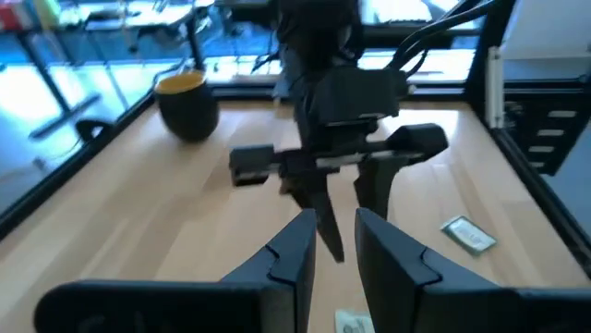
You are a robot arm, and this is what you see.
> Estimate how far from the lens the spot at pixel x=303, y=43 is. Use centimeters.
23.3 centimetres
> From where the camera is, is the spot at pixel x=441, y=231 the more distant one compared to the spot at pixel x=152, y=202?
no
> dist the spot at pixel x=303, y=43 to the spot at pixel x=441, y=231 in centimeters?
28.2 centimetres
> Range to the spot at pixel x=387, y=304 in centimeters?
7.4 centimetres
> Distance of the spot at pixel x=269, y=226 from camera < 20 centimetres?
no
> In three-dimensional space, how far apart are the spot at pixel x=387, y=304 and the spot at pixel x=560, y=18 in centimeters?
353.9 centimetres
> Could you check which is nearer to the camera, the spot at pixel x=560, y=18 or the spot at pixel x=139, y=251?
the spot at pixel x=139, y=251
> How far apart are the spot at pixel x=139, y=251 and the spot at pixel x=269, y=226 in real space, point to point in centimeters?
16.4 centimetres
